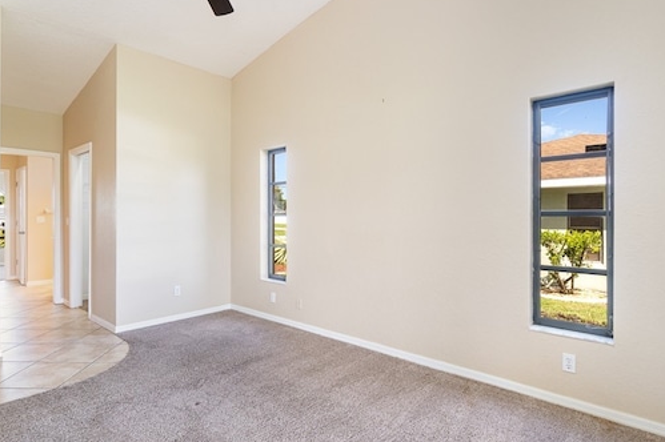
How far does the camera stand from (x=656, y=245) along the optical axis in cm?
239

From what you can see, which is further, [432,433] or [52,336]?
[52,336]

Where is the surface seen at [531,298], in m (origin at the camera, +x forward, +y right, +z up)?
(2.85, 1.47, -0.58)

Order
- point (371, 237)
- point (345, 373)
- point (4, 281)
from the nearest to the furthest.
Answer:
point (345, 373) → point (371, 237) → point (4, 281)

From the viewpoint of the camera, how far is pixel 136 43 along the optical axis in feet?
13.8

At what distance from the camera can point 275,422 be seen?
2.38 meters

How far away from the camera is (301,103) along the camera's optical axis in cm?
440

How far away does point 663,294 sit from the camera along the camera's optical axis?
7.80ft

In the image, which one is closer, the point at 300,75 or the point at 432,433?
the point at 432,433

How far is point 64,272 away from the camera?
5.46 metres

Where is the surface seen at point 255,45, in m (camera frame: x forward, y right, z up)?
(4.69, -0.98, 2.21)

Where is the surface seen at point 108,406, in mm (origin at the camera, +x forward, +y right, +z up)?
(2533, -1553, -1288)

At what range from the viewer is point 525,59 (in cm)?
286

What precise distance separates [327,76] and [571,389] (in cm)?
357

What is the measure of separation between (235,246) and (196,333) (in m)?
1.43

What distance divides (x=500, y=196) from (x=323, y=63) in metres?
2.43

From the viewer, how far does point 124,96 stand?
13.8ft

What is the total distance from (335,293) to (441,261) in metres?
1.31

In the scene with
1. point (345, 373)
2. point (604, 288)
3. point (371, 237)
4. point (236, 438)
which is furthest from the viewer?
point (371, 237)

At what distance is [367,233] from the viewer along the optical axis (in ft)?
12.5

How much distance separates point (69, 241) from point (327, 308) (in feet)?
12.6

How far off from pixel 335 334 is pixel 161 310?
2.19m

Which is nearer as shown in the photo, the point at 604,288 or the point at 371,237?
the point at 604,288
